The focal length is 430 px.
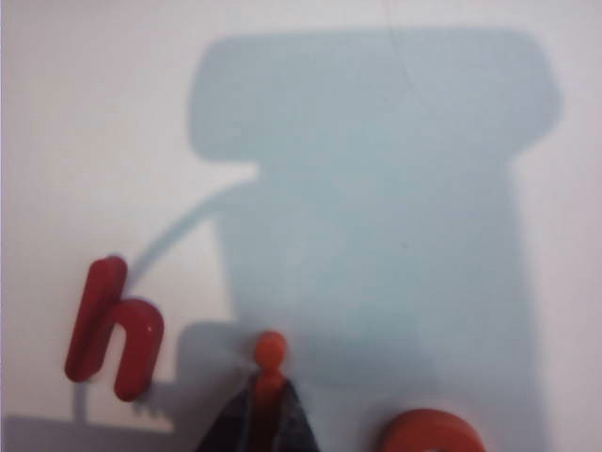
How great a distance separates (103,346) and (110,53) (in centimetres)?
7.0

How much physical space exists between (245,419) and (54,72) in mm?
90

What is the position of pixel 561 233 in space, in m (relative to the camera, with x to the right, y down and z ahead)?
(0.053, 0.002, 0.089)

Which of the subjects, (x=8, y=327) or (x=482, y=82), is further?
(x=8, y=327)

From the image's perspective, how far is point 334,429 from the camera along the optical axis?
0.100 metres

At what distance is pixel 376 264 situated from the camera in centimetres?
9.5

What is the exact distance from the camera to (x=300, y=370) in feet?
0.327

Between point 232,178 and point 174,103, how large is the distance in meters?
0.022

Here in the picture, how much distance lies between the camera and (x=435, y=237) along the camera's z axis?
0.305 feet

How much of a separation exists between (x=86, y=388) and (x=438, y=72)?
0.112 metres

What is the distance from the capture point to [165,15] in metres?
0.098

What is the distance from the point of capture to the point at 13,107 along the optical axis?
0.105 metres

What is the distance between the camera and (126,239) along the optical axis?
10.3cm

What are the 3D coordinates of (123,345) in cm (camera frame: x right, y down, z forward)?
(-4.5, 3.0, 10.6)

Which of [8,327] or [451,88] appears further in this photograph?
[8,327]

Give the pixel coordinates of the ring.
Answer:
[433,436]

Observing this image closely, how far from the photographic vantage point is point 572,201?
0.290 feet
